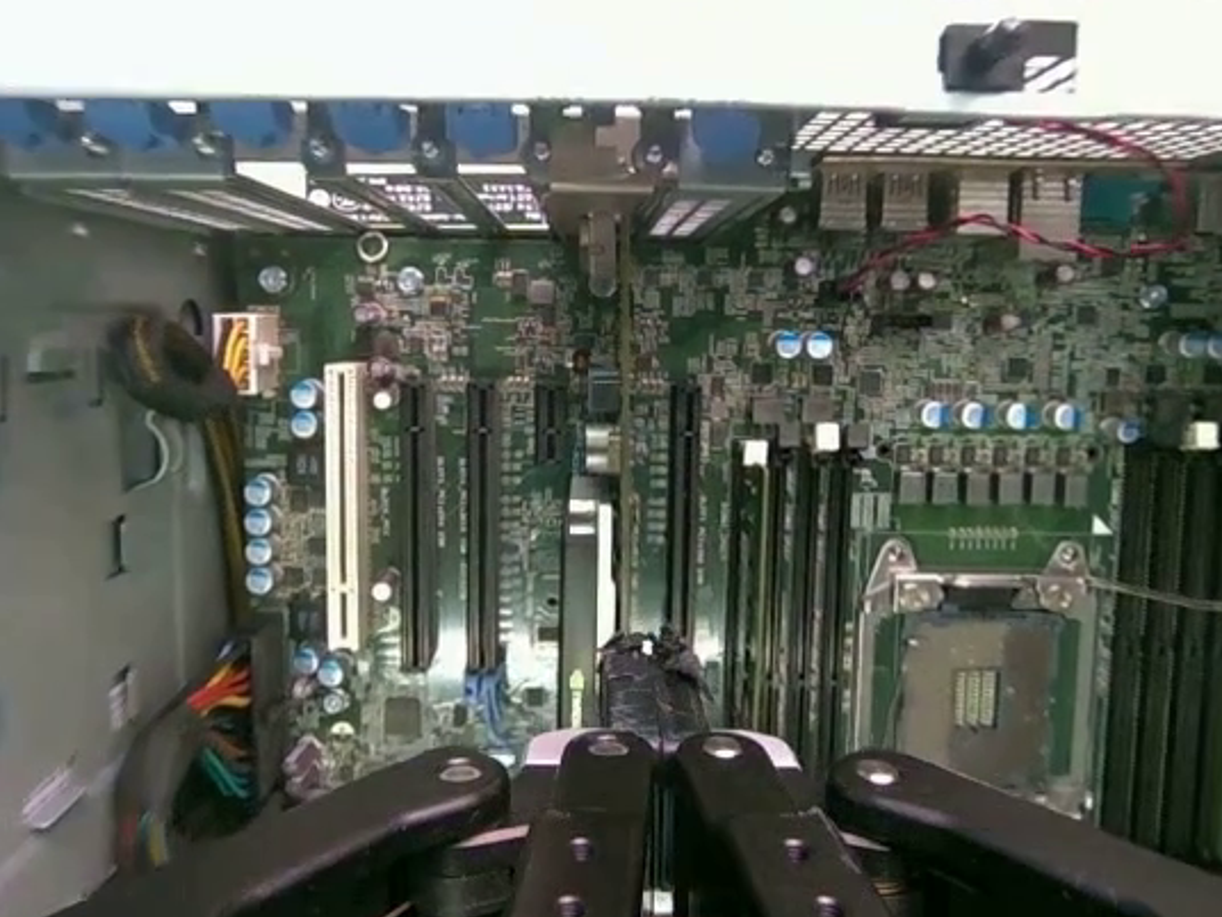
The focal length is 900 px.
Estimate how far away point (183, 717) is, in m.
0.230
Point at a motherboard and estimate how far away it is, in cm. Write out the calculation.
Position in the image: (518, 459)
Opposite edges: (248, 500), (1126, 505)
Size in pixels = sqrt((1126 - 248)**2 + (505 - 500)**2) = 878 px
Physical size ~ 27.2 cm
Distance = focal length * physical size / size in pixels = 900 * 27.2 / 878 = 27.9 cm
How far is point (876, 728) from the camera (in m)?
0.285
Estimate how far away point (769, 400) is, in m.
0.274
